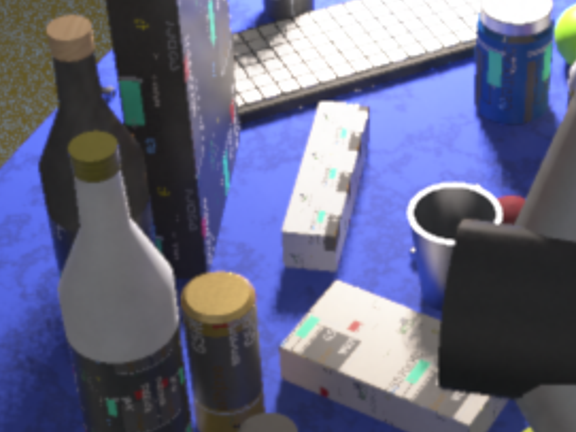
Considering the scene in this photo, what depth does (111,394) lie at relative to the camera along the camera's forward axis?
1.068 metres

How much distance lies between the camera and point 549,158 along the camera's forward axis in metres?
0.598

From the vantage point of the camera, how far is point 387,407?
3.875 ft

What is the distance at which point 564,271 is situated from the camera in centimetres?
55.4

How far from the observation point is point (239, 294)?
1115mm

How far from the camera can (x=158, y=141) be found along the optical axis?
1235 mm

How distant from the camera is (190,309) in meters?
1.107

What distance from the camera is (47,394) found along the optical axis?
48.62 inches
